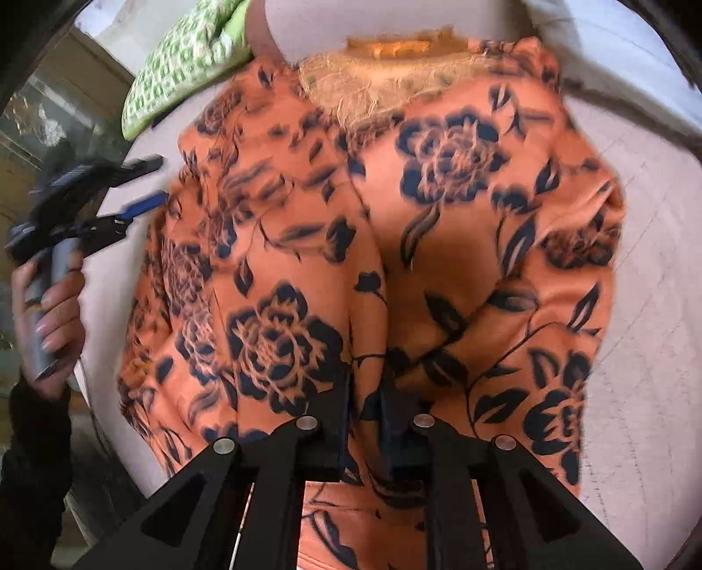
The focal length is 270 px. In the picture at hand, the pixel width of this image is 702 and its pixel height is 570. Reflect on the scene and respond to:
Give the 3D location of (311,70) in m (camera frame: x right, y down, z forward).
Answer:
(-0.048, -0.282, 0.242)

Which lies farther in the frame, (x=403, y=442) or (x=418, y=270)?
(x=418, y=270)

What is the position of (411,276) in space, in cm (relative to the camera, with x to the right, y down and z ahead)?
(3.5, -1.2, 15.2)

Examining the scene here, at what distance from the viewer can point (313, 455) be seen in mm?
72

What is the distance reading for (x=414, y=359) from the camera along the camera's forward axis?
0.475ft

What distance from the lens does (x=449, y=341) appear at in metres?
0.14

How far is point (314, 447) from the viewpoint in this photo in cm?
7.6

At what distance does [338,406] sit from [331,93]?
27.6 cm

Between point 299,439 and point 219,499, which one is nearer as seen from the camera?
point 219,499

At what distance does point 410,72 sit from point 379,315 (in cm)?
24.3

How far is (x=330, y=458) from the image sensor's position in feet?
0.23

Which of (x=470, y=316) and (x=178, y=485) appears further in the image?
(x=470, y=316)

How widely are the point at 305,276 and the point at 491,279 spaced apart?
10.5 centimetres

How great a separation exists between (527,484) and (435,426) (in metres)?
0.04

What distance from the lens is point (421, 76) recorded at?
0.18m

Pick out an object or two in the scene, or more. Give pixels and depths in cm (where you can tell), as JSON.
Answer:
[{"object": "orange garment", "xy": [439, 272], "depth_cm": 14.7}, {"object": "green-and-white patterned cushion", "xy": [184, 57]}]

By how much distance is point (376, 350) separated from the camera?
0.12m

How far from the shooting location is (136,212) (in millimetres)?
228
